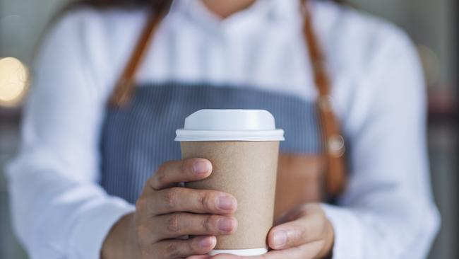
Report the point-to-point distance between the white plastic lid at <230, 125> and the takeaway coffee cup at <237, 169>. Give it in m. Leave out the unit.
0.038

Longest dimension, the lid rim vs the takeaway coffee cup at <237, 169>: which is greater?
takeaway coffee cup

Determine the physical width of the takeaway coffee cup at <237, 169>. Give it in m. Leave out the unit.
0.079

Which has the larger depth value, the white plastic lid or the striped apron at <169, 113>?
striped apron

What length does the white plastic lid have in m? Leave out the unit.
0.087

